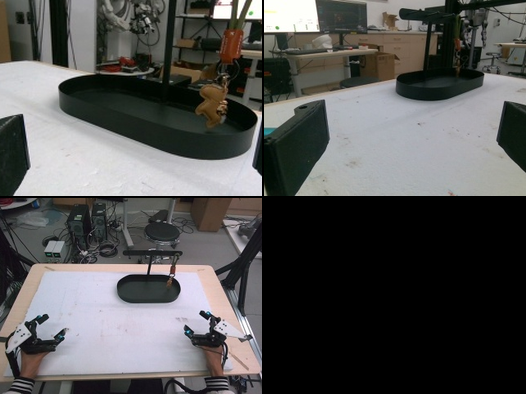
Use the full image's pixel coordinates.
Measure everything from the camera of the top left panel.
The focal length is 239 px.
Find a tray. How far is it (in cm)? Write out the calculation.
Pixel: (129, 126)
Endpoints: (59, 93), (251, 138)
Apparent span = sqrt((251 - 59)^2 + (138 - 93)^2) = 197 px
Actual span: about 25.2 cm
Distance from the camera = focal length * actual span / apparent span = 239 * 25.2 / 197 = 30.6 cm
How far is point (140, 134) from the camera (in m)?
0.272
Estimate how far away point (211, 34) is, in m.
3.157
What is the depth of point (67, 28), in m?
1.479
